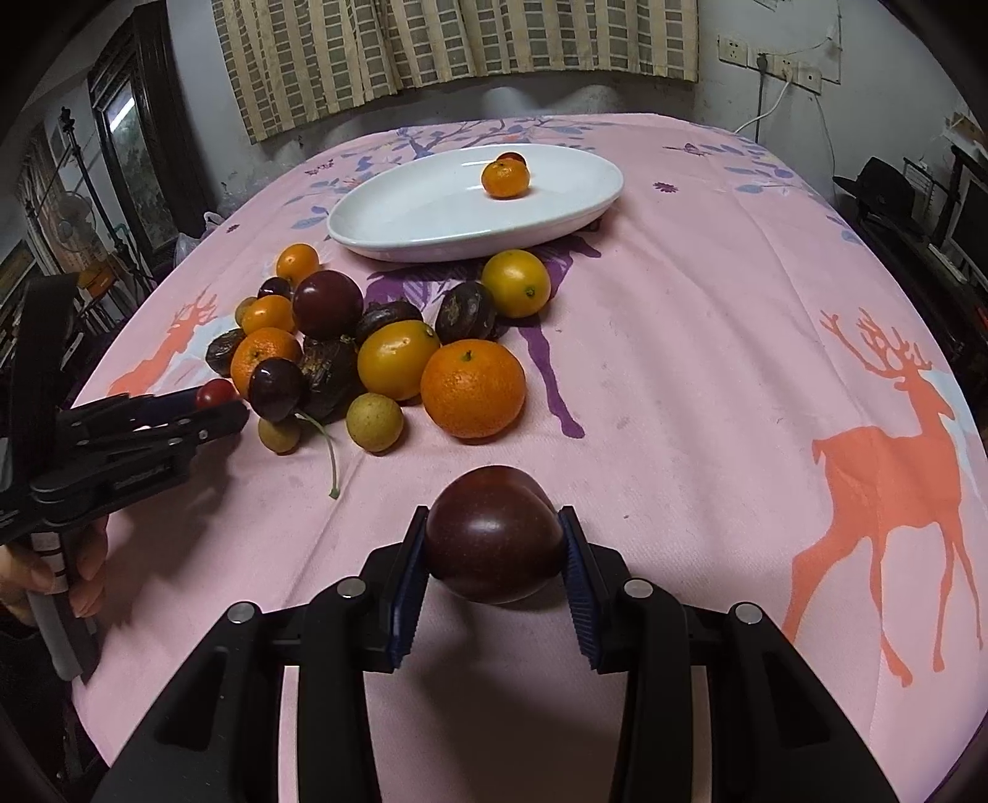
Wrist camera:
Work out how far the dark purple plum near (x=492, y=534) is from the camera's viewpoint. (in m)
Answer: 0.097
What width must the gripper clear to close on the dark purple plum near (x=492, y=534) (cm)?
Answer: 4.0
